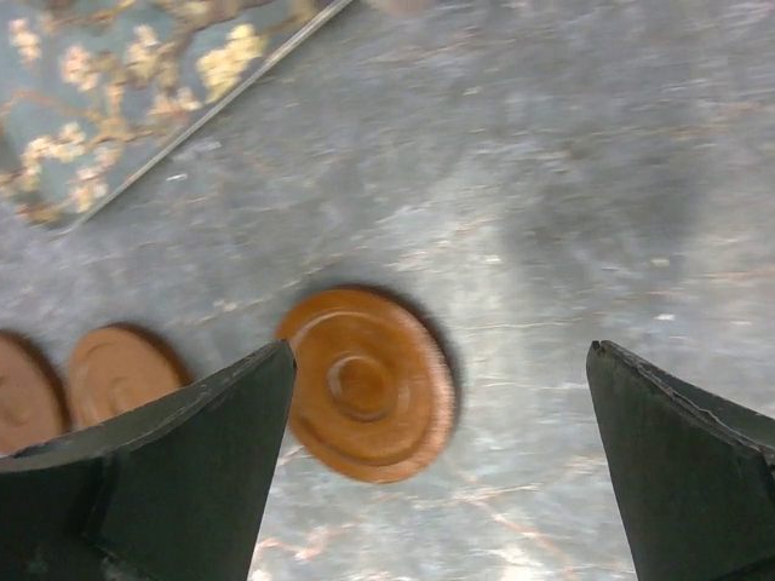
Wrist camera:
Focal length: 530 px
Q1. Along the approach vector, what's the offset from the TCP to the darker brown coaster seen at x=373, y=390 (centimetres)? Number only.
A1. 5.2

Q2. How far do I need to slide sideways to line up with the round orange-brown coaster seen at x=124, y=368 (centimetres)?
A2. left: 20.7

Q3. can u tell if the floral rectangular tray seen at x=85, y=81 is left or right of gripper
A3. left

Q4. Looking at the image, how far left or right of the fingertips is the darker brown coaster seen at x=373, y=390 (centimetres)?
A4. left: 3.6

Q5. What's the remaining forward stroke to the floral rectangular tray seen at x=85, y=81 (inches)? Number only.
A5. 7.8

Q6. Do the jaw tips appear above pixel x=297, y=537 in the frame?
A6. yes

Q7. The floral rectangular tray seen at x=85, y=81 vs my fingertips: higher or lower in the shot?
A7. higher

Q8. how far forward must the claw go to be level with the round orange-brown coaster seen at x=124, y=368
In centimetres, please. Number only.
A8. 9.4

